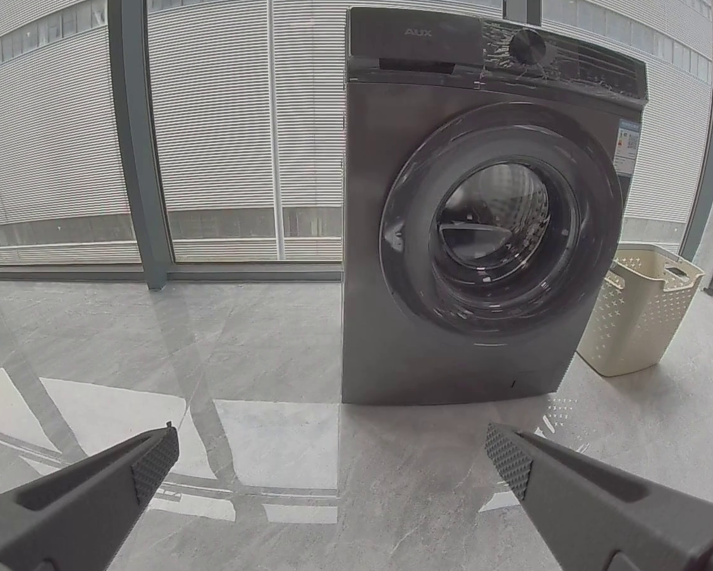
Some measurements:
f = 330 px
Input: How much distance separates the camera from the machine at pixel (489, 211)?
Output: ~617 millimeters.
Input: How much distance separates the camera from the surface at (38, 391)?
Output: ~690 millimeters.
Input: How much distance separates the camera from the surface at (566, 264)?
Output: ~629 millimeters.
